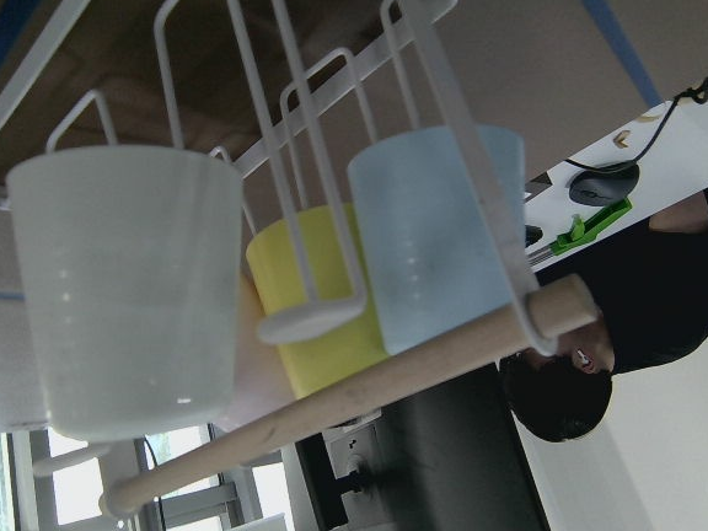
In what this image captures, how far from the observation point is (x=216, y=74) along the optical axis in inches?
10.77

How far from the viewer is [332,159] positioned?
1.226 ft

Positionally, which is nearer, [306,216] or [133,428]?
[133,428]

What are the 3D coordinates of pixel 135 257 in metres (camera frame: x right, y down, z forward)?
(-0.063, -0.002, 0.162)

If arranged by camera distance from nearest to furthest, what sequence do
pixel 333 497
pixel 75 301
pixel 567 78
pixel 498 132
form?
pixel 75 301 < pixel 498 132 < pixel 567 78 < pixel 333 497

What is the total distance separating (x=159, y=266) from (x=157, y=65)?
13.2 cm

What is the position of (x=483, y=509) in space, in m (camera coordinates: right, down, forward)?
(0.136, 0.257, 0.595)

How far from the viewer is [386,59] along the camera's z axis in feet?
0.93

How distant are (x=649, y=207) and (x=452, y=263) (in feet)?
3.13

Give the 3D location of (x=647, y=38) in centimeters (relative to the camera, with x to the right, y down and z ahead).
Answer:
(18.2, -14.1, 35.5)

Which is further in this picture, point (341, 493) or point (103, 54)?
point (341, 493)

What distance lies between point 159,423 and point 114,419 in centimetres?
1.2

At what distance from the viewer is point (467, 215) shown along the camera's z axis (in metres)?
0.21

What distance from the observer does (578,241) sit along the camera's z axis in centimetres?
102.3

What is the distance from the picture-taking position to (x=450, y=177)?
8.22 inches

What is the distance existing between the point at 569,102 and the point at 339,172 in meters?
0.17

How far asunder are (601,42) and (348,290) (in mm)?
231

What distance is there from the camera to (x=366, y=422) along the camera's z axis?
0.77m

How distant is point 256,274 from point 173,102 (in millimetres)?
91

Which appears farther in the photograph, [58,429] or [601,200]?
[601,200]

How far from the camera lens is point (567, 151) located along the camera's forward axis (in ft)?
1.54

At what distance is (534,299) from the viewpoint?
5.98 inches

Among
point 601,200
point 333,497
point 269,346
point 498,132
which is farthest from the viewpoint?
point 601,200
